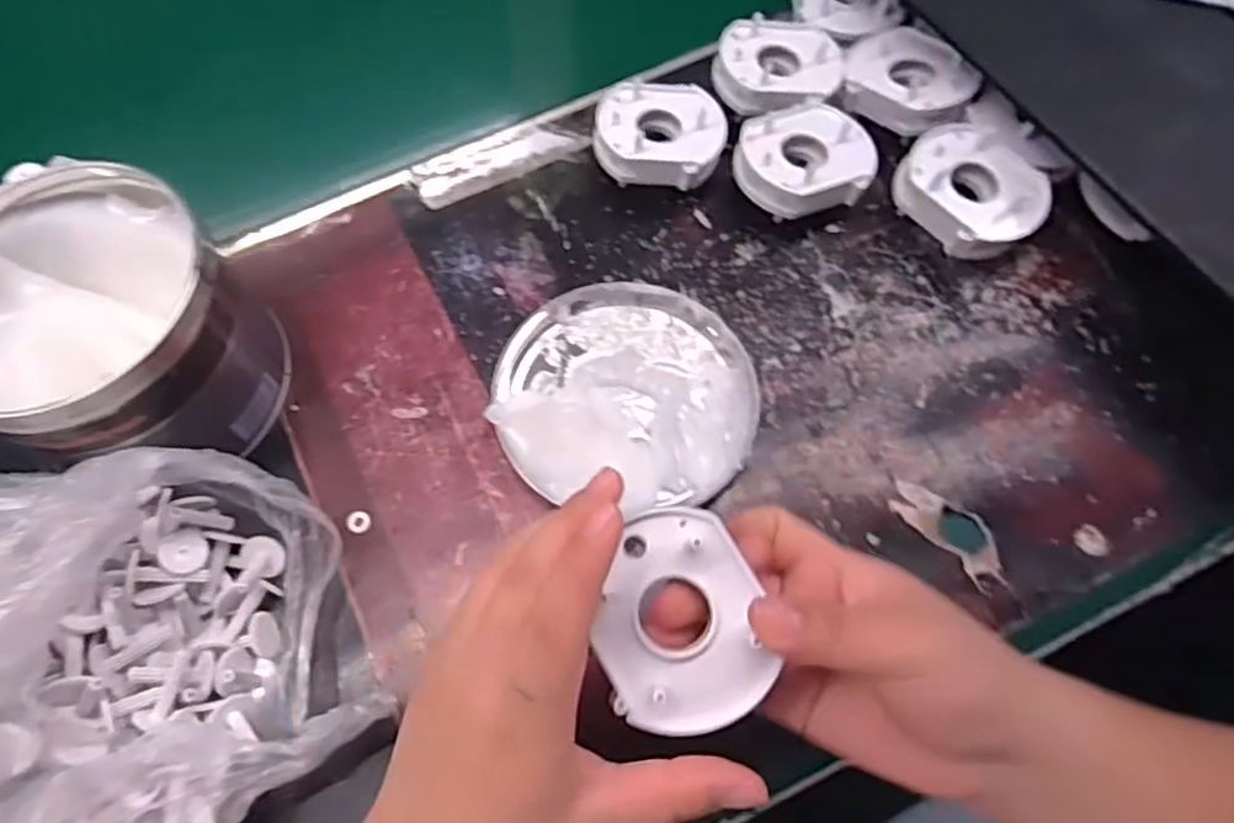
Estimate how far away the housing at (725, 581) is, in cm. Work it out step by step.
Edge pixels: (685, 506), (685, 737)
Physical span ≈ 7.8 cm
Span in pixels = 737 − 506 = 231 px
Focal length ≈ 740 px
Distance from the camera = focal length × physical span / span in pixels = 740 × 7.8 / 231 = 25.0 cm
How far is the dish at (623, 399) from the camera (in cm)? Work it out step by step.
Edge pixels: (484, 410), (761, 410)
Physical span ≈ 13.8 cm
Span in pixels = 761 − 484 = 277 px
Distance from the camera = focal length × physical span / span in pixels = 740 × 13.8 / 277 = 36.9 cm
